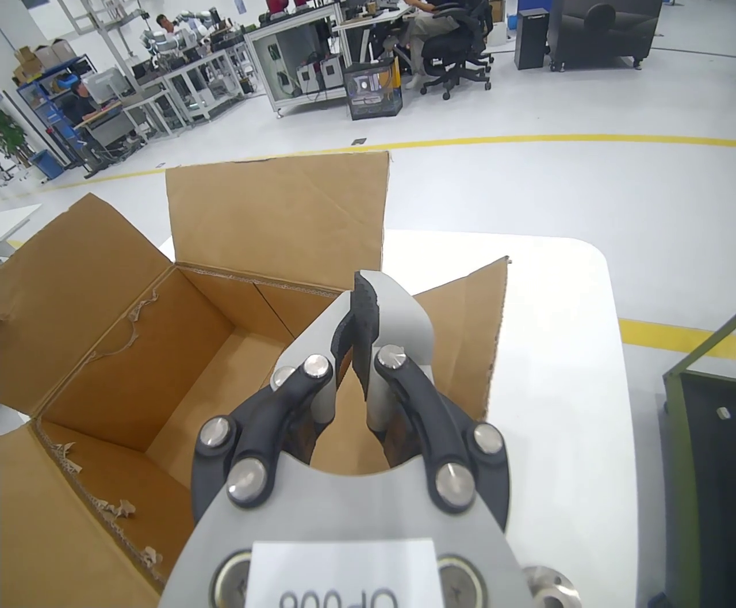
**Question:** For the spot at pixel <413, 269> and the spot at pixel <567, 464>, how much farther from the camera is the first?
[A] 76.7 cm
[B] 40.1 cm
[C] 21.0 cm
[D] 11.0 cm
**Answer:** [C]

**Question:** Tell me the distance between the spot at pixel <567, 464> and the spot at pixel <227, 124>.
[A] 236.7 cm
[B] 474.9 cm
[C] 335.3 cm
[D] 167.2 cm
**Answer:** [B]

**Question:** closer one? the spot at pixel <55, 178> / the spot at pixel <615, 415>
[A] the spot at pixel <615, 415>
[B] the spot at pixel <55, 178>
**Answer:** [A]

